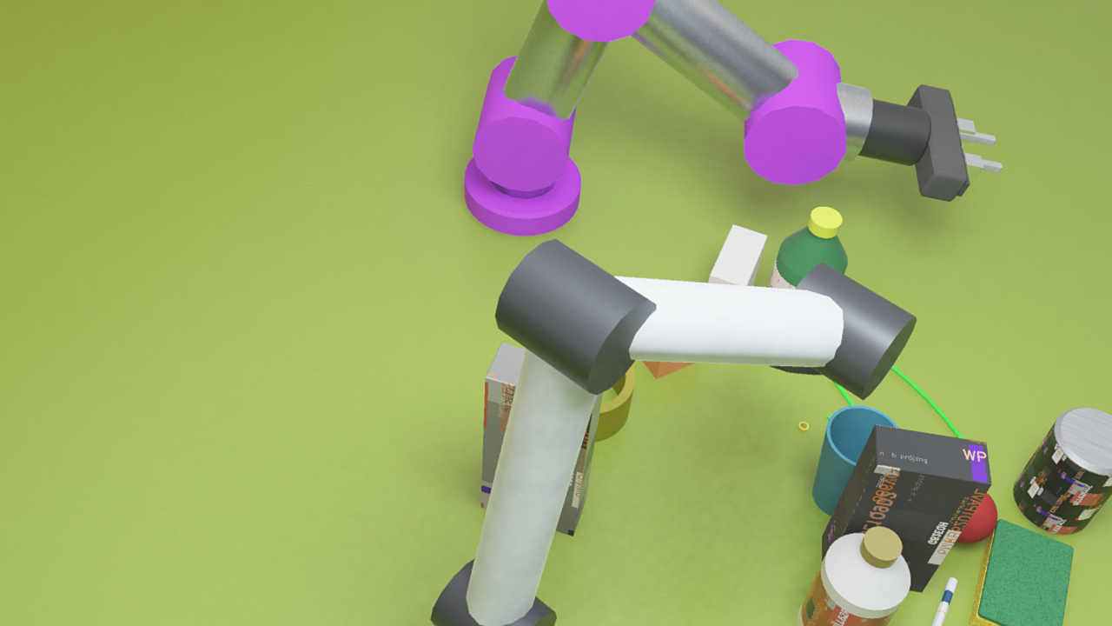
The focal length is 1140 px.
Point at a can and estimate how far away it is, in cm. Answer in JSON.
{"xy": [1068, 473], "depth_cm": 101.3}
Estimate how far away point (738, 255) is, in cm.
117.1
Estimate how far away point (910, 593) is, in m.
1.02
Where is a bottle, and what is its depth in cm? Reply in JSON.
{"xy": [857, 582], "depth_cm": 89.9}
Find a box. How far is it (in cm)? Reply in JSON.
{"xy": [913, 494], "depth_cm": 91.5}
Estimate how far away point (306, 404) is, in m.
1.12
